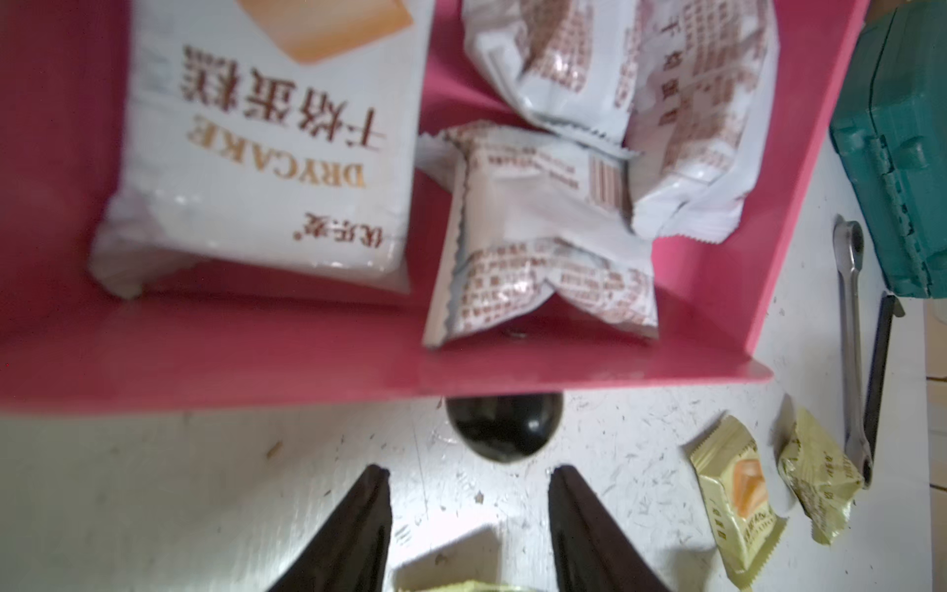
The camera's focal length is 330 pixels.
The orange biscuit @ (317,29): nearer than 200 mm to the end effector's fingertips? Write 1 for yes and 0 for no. 1
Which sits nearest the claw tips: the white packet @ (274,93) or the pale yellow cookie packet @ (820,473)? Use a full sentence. Relative to the fingertips, the closer of the white packet @ (274,93) and the pale yellow cookie packet @ (820,473) is the white packet.
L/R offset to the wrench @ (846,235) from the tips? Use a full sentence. The sideways correction needed to align the end effector with the wrench @ (846,235) is 348 mm to the right.
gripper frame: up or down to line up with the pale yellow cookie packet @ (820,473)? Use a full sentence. For pointing at the pale yellow cookie packet @ (820,473), the required vertical shift in the gripper's own frame is down.
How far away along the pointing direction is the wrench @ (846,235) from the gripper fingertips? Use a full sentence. The approach depth from the fingertips to the wrench @ (846,235) is about 234 mm.
